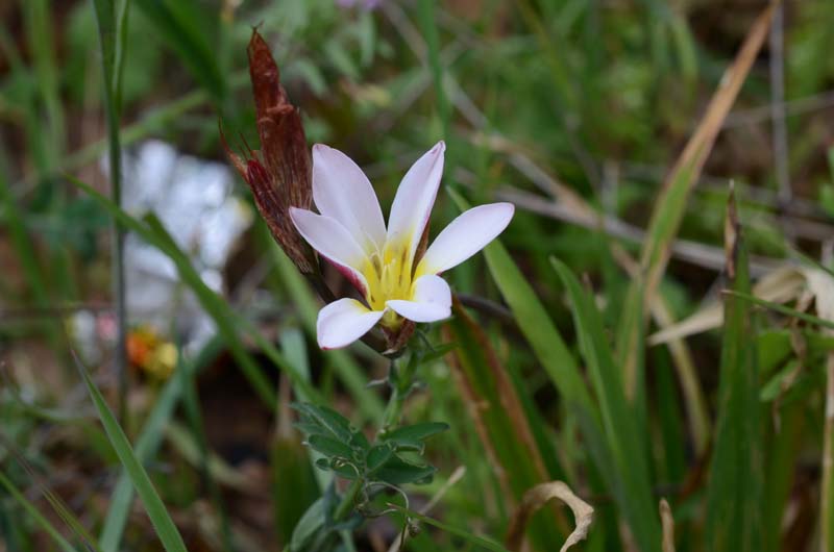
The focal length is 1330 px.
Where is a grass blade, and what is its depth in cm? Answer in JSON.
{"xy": [736, 417], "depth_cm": 30.4}
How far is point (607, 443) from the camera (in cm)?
31.4
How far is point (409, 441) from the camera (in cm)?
25.8
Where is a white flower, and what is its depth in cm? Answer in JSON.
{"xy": [388, 246], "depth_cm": 25.8}
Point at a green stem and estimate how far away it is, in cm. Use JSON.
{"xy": [386, 424], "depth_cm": 26.3}
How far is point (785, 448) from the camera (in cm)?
33.7
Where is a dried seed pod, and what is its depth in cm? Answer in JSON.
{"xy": [277, 156], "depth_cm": 24.9}
